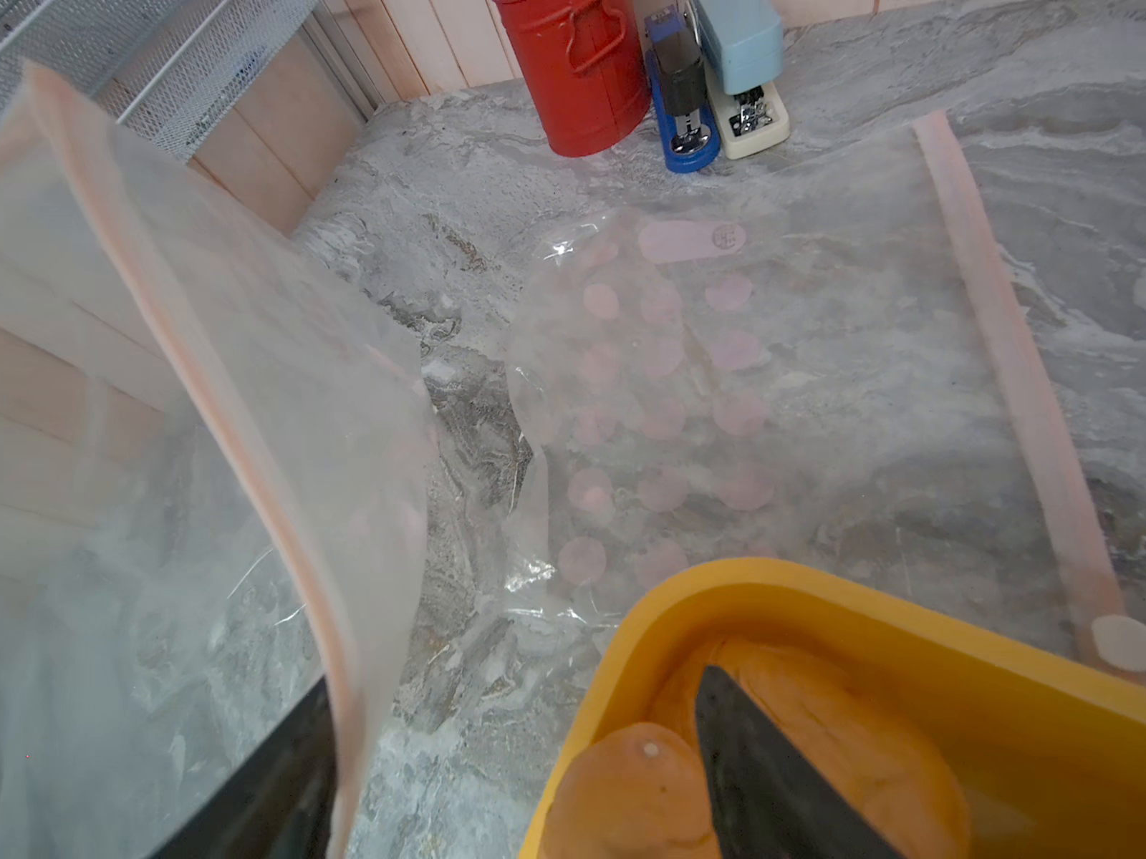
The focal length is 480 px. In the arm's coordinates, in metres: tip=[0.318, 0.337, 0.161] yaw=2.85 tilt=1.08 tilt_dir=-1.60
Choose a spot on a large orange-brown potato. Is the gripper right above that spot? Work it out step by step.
Large orange-brown potato: at (866, 746)
Spot straight below the gripper: (638, 718)
Gap right in the image: about 0.064 m
Gap up in the image: about -0.007 m
Image right, in the arm's axes = (cos(yaw), sin(yaw)) = (cos(2.85), sin(2.85)) = (-0.958, 0.287)
Image up, in the arm's axes = (-sin(yaw), cos(yaw)) = (-0.287, -0.958)
Move = gap right * image right + gap up * image up = 0.064 * (-0.958, 0.287) + (-0.007) * (-0.287, -0.958) = (-0.059, 0.025) m
Target = tip + move = (0.318, 0.337) + (-0.059, 0.025) = (0.259, 0.362) m
Length of the move = sqrt((-0.059)^2 + 0.025^2) = 0.064 m
Lined up (within 0.02 m)? 0.064 >= 0.02, so no
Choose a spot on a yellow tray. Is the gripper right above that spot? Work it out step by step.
Yellow tray: at (1095, 767)
Spot straight below the gripper: (638, 718)
Gap right in the image: about 0.121 m
Gap up in the image: about -0.011 m
Image right, in the arm's axes = (cos(yaw), sin(yaw)) = (cos(2.85), sin(2.85)) = (-0.958, 0.287)
Image up, in the arm's axes = (-sin(yaw), cos(yaw)) = (-0.287, -0.958)
Move = gap right * image right + gap up * image up = 0.121 * (-0.958, 0.287) + (-0.011) * (-0.287, -0.958) = (-0.113, 0.045) m
Target = tip + move = (0.318, 0.337) + (-0.113, 0.045) = (0.205, 0.382) m
Length of the move = sqrt((-0.113)^2 + 0.045^2) = 0.122 m
Lined up (within 0.02 m)? 0.122 >= 0.02, so no
